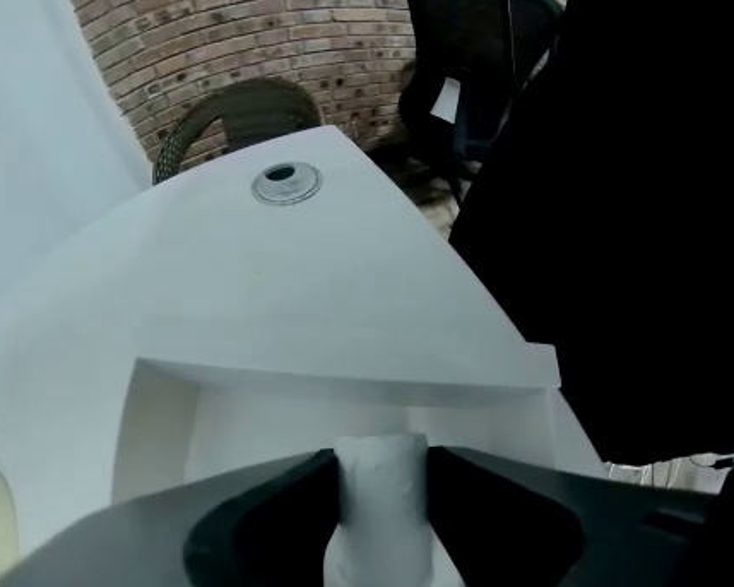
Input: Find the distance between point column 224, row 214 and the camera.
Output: 21.6cm.
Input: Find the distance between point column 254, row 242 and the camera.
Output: 20.1cm.
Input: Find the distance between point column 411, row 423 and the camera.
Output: 12.4cm.
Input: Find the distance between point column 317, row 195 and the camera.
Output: 23.1cm.
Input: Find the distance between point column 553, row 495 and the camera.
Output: 4.0cm.
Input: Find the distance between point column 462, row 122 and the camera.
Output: 85.6cm.
